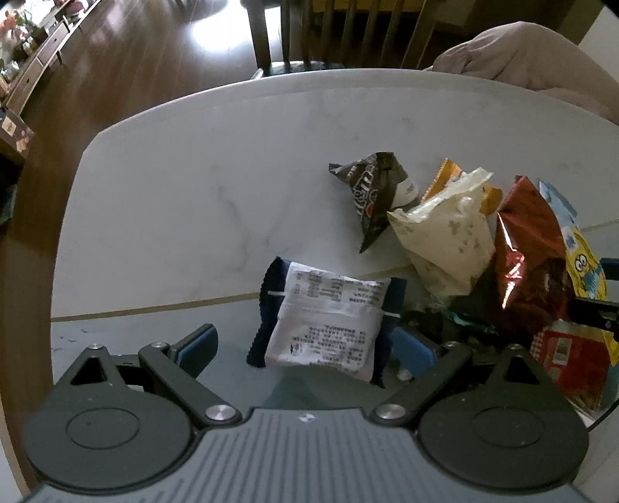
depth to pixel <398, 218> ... 0.13 m.
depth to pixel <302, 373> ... 0.16 m.
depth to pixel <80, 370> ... 0.07 m.
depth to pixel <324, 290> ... 0.15 m.
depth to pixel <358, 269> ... 0.17 m.
